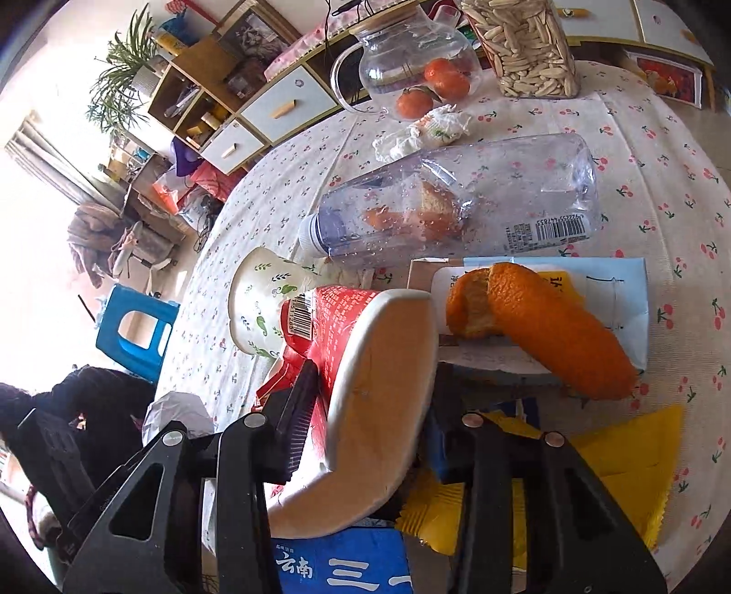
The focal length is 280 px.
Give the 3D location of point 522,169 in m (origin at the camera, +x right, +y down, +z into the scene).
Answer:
(0.071, -0.058, 0.103)

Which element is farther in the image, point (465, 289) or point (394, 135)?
point (394, 135)

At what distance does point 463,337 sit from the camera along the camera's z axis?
0.384 ft

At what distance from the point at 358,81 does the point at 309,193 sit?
71.0cm

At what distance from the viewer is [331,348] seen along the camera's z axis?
10.2 centimetres

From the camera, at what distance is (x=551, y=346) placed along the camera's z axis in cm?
7.7

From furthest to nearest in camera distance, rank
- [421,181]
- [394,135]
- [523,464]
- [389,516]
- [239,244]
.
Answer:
[239,244], [394,135], [421,181], [389,516], [523,464]

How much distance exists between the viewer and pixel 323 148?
0.339 metres

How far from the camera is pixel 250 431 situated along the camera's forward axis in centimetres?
7.1

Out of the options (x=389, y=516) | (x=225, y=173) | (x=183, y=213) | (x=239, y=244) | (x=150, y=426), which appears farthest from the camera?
(x=183, y=213)

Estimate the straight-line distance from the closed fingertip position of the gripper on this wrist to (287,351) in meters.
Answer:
0.044

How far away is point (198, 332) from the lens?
1.121ft

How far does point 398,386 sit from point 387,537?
7.1 centimetres

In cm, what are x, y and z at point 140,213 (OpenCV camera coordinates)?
(-206.5, -78.1, 187.9)

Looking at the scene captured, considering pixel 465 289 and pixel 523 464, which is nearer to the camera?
pixel 523 464

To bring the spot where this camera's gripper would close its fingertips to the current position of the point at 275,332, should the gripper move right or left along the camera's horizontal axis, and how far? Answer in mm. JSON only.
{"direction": "left", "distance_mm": 56}

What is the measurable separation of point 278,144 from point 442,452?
3.984ft

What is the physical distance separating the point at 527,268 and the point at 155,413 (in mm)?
271

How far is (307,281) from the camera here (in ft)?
0.554

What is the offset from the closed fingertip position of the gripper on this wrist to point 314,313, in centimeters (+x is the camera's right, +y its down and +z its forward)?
(-2.4, -3.0, -0.5)

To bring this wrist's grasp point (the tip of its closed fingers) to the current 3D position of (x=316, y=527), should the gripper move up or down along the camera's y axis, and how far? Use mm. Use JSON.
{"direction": "down", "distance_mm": 59}

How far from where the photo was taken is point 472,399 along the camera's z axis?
127 millimetres

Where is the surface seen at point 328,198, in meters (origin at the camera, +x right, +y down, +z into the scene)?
(-0.022, -0.061, 0.164)

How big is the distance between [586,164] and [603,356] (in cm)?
8.0

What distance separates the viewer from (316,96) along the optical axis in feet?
2.484

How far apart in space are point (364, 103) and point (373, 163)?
0.173 m

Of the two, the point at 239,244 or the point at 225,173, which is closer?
the point at 239,244
